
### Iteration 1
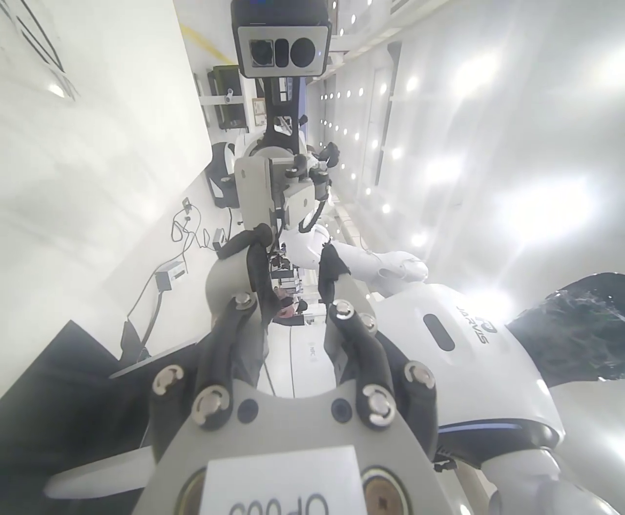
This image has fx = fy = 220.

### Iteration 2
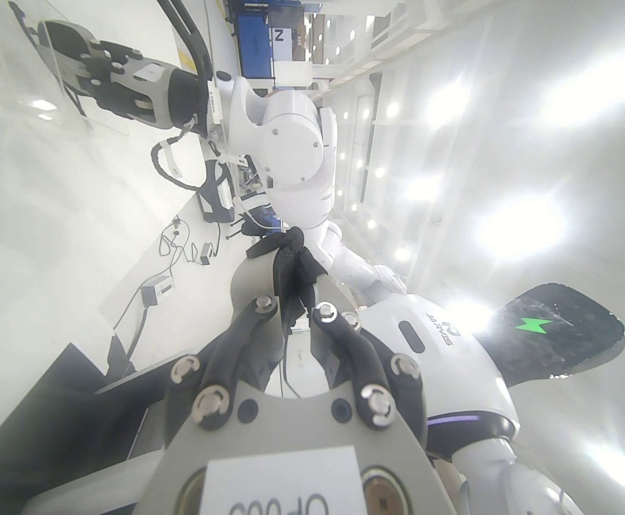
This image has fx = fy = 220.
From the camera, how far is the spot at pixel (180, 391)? About 0.067 meters from the camera.
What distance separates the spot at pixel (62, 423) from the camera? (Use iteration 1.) 0.451 meters.
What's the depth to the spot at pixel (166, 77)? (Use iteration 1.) Close to 0.460 meters.
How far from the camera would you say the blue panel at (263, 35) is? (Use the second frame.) Roughly 4.457 meters.
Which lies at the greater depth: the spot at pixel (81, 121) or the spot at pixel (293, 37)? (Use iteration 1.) The spot at pixel (81, 121), by depth.
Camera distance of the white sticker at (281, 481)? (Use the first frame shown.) 0.047 meters from the camera.
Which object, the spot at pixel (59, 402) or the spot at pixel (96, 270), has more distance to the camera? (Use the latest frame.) I'd go with the spot at pixel (59, 402).
